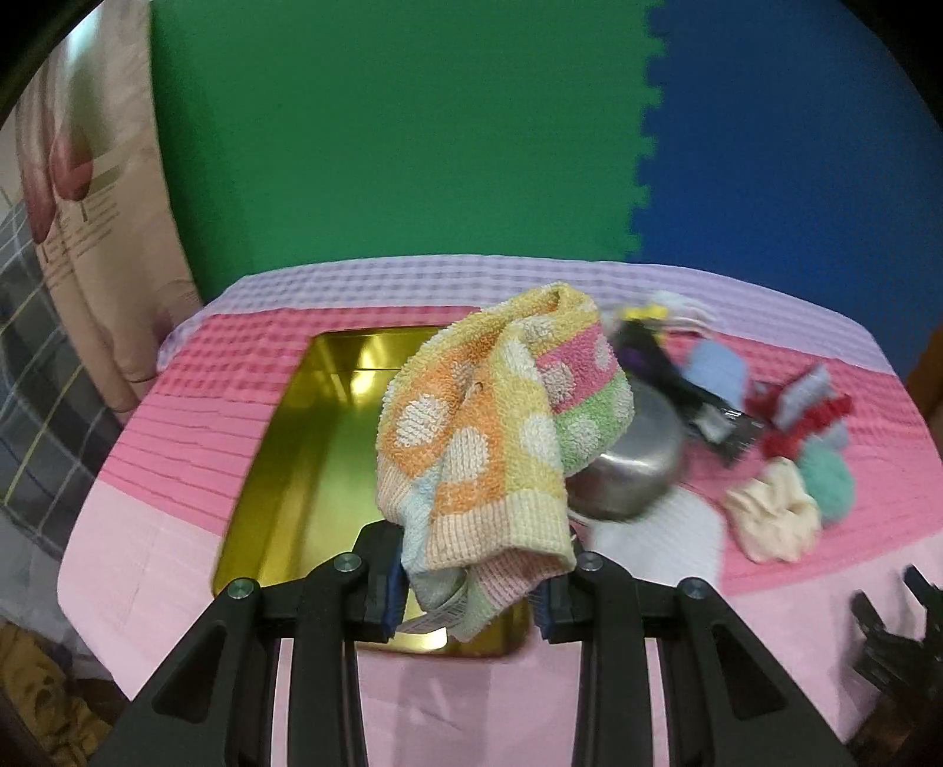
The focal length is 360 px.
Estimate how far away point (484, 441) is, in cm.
8.1
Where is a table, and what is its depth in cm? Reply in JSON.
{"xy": [177, 531], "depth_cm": 22.1}
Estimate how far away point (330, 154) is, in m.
0.39
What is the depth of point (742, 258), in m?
0.41
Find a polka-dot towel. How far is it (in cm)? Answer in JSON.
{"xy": [501, 437], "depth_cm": 7.9}
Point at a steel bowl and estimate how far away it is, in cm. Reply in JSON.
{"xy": [637, 472], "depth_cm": 21.0}
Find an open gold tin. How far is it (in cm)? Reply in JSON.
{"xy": [307, 449], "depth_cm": 26.4}
